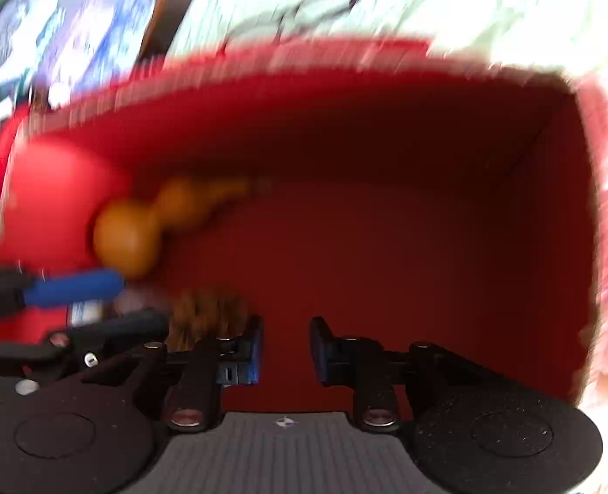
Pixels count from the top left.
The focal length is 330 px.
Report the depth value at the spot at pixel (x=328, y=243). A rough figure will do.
21 centimetres
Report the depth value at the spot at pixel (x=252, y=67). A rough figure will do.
10 centimetres
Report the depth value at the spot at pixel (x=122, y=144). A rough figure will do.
17 centimetres
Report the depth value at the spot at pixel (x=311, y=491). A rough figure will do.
4 centimetres
